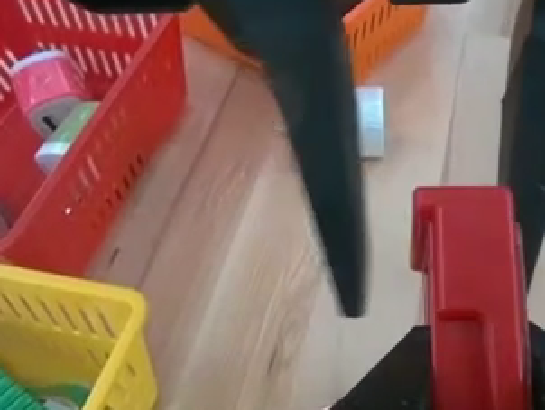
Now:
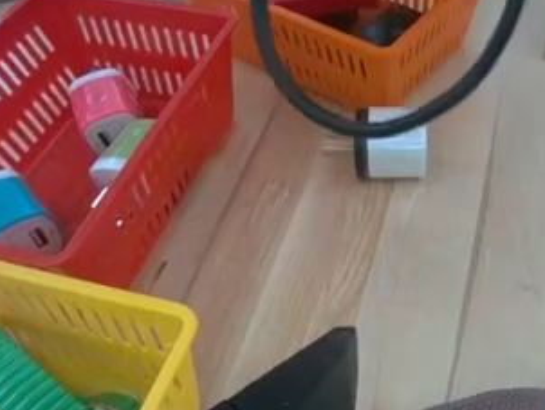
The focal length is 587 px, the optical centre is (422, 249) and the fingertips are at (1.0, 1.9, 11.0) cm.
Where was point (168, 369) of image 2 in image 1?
[116, 356]
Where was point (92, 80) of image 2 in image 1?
[36, 62]
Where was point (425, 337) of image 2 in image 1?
[385, 316]
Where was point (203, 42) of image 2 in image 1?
[150, 20]
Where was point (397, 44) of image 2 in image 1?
[354, 14]
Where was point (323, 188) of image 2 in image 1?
[281, 170]
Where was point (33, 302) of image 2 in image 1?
out of view
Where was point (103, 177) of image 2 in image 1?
[48, 163]
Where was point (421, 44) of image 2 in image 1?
[377, 19]
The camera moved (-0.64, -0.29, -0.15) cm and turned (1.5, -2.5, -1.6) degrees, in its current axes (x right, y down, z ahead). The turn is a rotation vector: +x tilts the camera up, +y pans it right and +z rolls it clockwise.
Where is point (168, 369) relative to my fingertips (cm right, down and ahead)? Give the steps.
Match in image 1: (116, 356)
Lens distortion: small
Corrected for the turn = (116, 356) rotated by (-1.5, 2.5, 1.6) degrees = (143, 361)
Shift in x = 143 − 168 = -25 px
Pixels from centre = 143 − 422 = -279 px
Depth = (focal length × move right − pixels from centre × move ahead) ÷ shift = (587 × (-0.64) − (-279) × (-0.15)) ÷ (-25) = (-375.68 − 41.85) ÷ (-25) = -417.53 ÷ (-25) = 16.7 cm
Right of the camera = (x − centre x) × depth ÷ focal length = (168 − 422) × 16.7 ÷ 587 = -7.2 cm
Down from the camera = (y − centre y) × depth ÷ focal length = (369 − 249) × 16.7 ÷ 587 = 3.4 cm
From the fingertips = (right, down, depth) − fingertips = (-7.2, 3.4, 16.7) − (1.0, 1.9, 11.0) = (-8.2, 1.5, 5.7) cm
Between the fingers? no
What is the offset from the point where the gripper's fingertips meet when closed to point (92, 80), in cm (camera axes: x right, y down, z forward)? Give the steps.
Match in image 1: (36, 62)
Lens distortion: small, but the parallax is too slight for a reliable depth
Depth ≈ 28.6 cm
Right of the camera ≈ -16.2 cm
Down from the camera ≈ -8.4 cm
From the fingertips = (right, down, depth) − fingertips = (-16.2, -8.4, 28.6) − (1.0, 1.9, 11.0) = (-17.2, -10.3, 17.6) cm
Between the fingers? no
